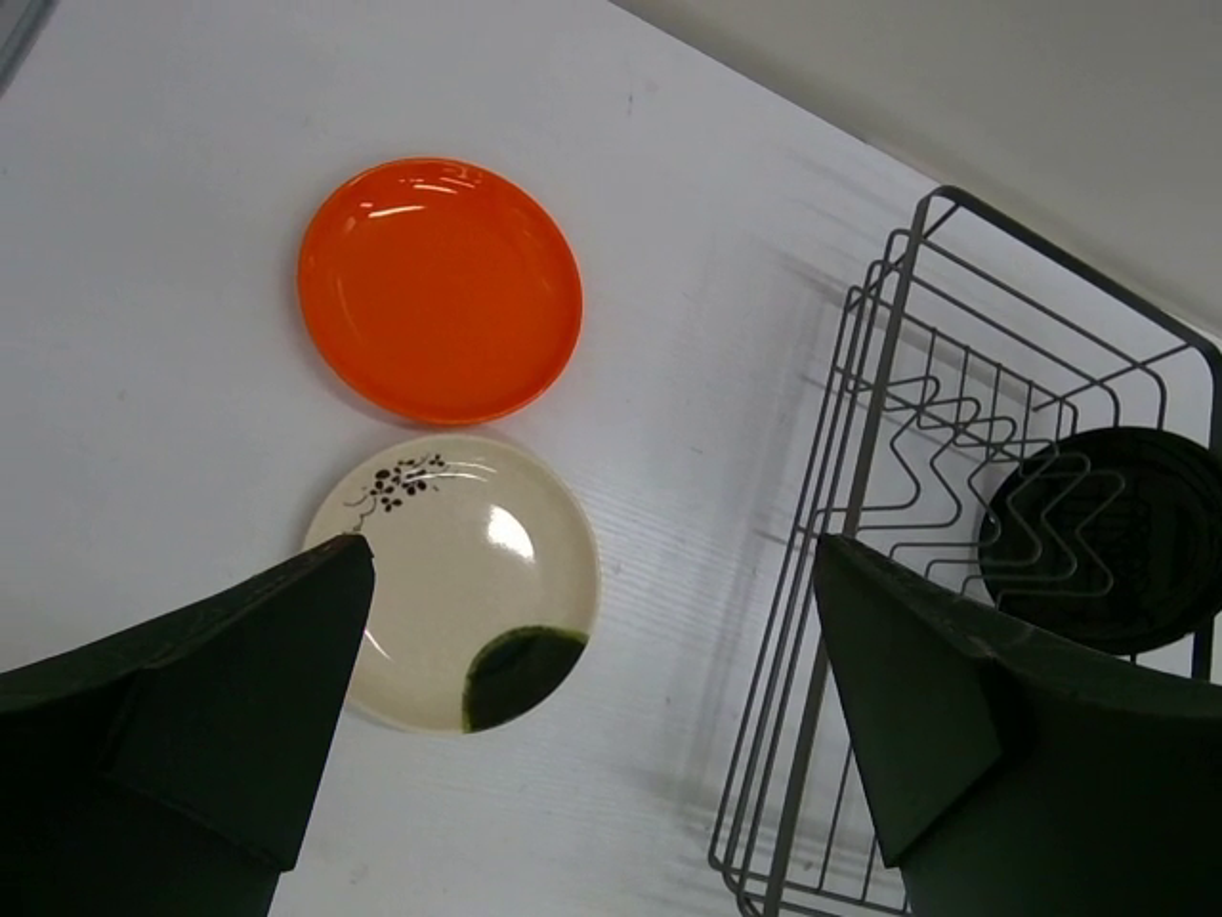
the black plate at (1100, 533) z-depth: 45.8 centimetres
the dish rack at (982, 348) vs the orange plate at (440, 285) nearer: the orange plate
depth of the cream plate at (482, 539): 39.8 centimetres
